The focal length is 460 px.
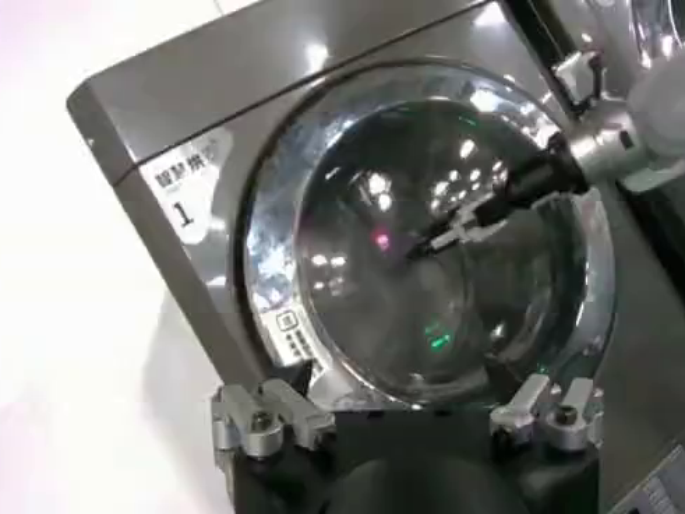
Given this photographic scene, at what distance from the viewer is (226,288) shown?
23.40 inches

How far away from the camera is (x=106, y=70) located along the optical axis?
2.024ft

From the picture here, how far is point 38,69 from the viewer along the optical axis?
4.268 feet

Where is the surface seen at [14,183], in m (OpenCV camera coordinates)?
(-0.834, -0.187, 1.237)

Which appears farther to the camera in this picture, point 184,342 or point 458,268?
point 184,342

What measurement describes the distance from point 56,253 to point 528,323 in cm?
114.7

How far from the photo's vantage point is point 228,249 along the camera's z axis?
0.600 meters

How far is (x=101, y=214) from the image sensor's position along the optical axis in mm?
1256

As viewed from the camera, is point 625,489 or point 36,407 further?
point 36,407

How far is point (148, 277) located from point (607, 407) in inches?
43.01

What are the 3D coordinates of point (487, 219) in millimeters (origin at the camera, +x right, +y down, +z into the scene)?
(147, -37, 456)

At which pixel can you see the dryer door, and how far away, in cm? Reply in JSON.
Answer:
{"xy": [283, 210], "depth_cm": 59.7}

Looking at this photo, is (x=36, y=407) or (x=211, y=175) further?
(x=36, y=407)

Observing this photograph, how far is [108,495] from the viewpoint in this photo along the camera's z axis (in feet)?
3.729

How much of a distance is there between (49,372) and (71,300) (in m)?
0.176

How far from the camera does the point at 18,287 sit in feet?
3.912

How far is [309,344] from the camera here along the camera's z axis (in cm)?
57.8

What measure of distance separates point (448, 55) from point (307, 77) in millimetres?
236
